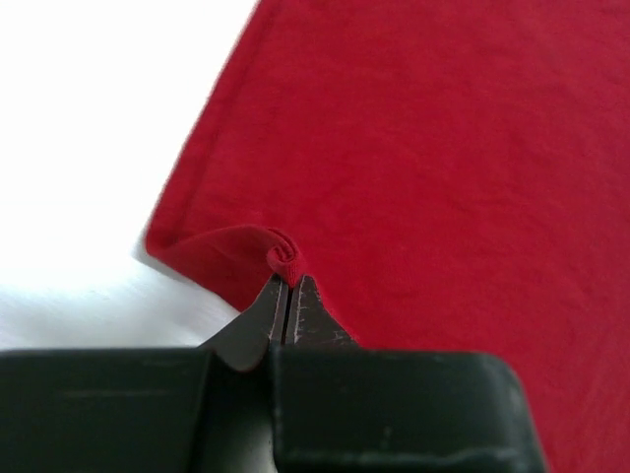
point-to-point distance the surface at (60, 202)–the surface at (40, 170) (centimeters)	1.5
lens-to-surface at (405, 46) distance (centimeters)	24.6
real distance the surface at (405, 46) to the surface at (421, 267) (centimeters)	14.6
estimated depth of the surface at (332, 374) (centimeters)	3.2
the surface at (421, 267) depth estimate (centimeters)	27.0
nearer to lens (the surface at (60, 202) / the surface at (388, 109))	surface at (60, 202)
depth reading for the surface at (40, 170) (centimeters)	16.5
